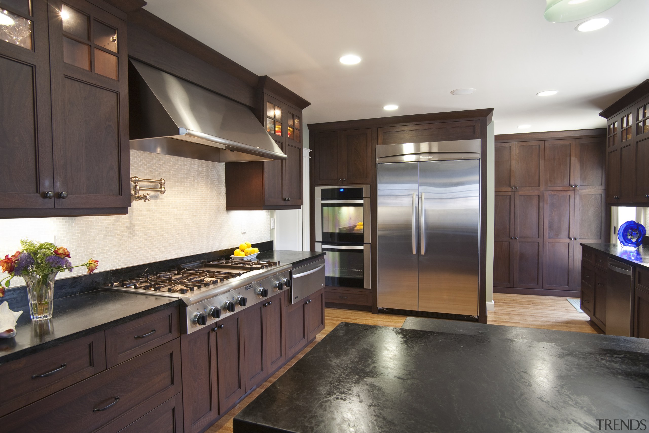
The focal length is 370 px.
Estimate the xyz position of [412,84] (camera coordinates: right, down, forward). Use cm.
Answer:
(81, -122, 340)

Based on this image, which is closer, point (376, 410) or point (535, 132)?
point (376, 410)

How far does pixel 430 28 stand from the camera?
2.34 m

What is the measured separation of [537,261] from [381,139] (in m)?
3.29

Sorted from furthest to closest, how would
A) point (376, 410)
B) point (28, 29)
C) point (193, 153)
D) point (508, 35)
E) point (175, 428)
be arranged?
1. point (193, 153)
2. point (508, 35)
3. point (175, 428)
4. point (28, 29)
5. point (376, 410)

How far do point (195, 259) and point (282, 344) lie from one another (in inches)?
39.2

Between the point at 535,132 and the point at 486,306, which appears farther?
the point at 535,132

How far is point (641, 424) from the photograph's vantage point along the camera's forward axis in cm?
77

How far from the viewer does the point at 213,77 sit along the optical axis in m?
2.78

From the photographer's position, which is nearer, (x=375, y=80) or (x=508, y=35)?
(x=508, y=35)

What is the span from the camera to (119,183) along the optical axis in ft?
6.39

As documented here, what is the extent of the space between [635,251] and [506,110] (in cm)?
200

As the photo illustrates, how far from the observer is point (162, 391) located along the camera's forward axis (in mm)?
1870

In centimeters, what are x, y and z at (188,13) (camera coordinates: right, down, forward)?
(-78, -117, 213)

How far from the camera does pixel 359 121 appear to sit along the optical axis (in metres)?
4.82

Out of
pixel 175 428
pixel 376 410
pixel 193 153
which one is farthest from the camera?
pixel 193 153

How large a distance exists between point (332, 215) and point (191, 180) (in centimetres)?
233

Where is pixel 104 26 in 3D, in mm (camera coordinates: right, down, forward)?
(-1124, -972, 1893)

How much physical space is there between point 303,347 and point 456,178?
8.37 feet

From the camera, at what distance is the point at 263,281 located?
2.72m

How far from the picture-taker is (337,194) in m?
4.92

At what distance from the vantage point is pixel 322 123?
16.3ft

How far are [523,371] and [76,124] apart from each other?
206 centimetres
